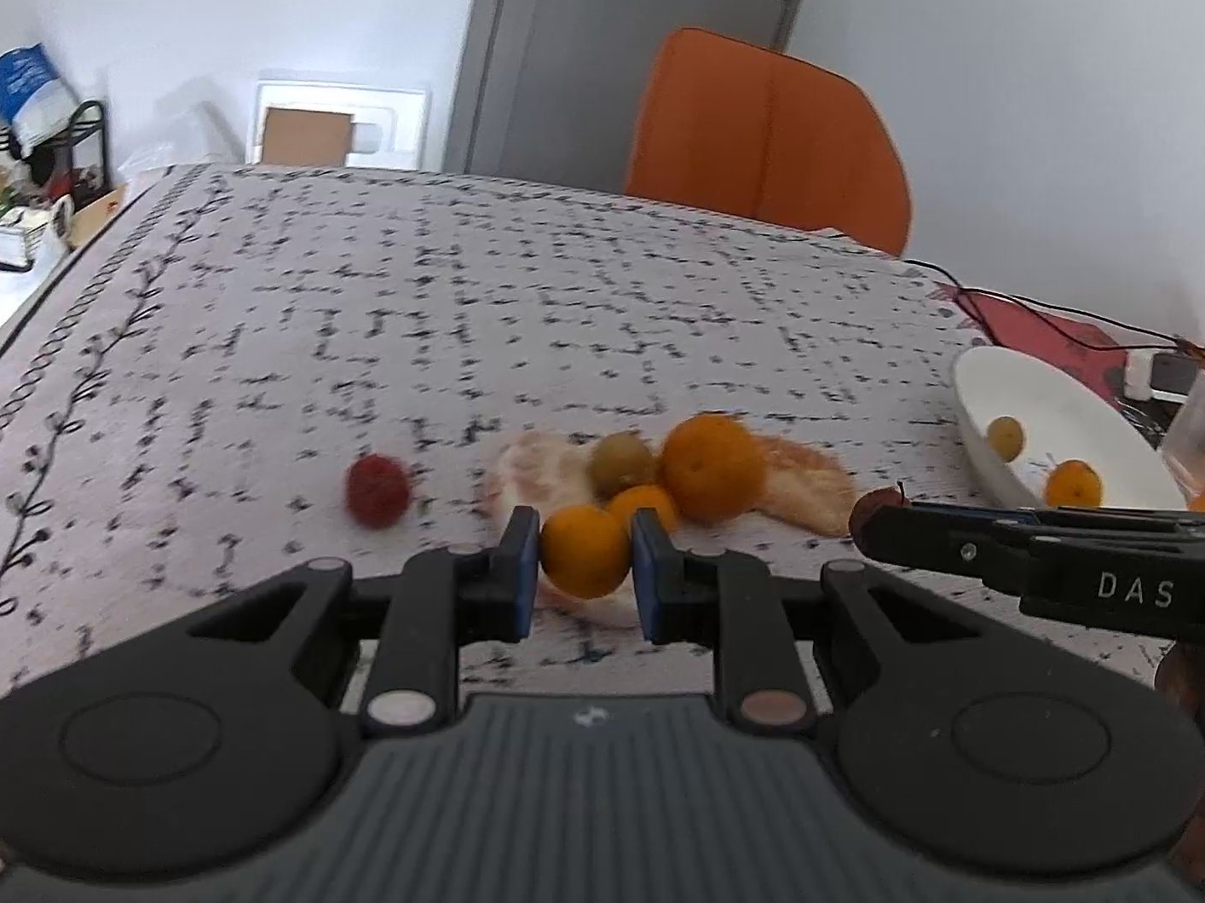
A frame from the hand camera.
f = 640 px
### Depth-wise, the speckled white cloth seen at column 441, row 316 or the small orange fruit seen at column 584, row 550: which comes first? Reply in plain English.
Between the speckled white cloth seen at column 441, row 316 and the small orange fruit seen at column 584, row 550, the one more in the foreground is the small orange fruit.

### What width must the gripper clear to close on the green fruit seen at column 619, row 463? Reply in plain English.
Measured across, the green fruit seen at column 619, row 463 comes to 2.6 cm.

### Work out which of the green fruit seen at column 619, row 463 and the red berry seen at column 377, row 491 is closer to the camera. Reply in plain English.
Between the green fruit seen at column 619, row 463 and the red berry seen at column 377, row 491, the one that comes first in depth is the red berry.

